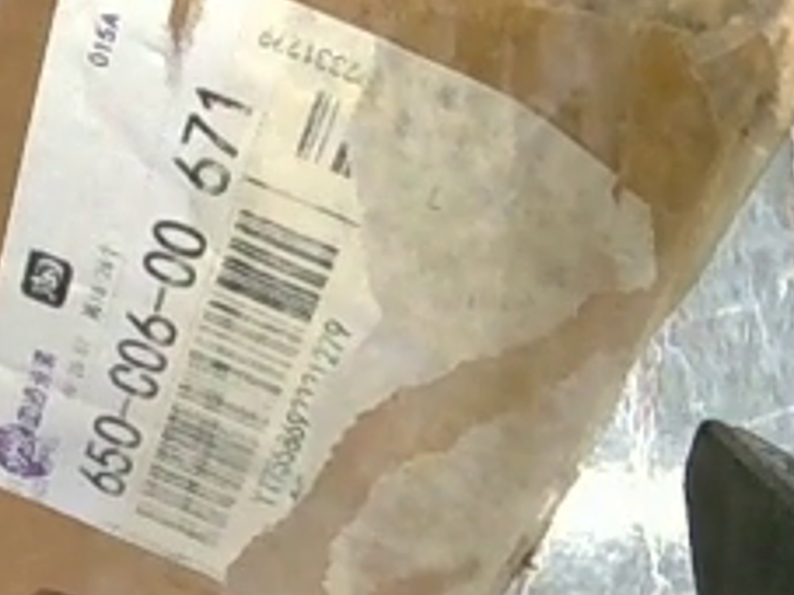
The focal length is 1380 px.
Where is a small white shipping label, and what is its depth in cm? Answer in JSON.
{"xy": [183, 299], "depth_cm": 14.3}
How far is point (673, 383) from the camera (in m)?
0.280
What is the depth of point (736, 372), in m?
0.280
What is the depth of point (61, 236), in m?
0.142
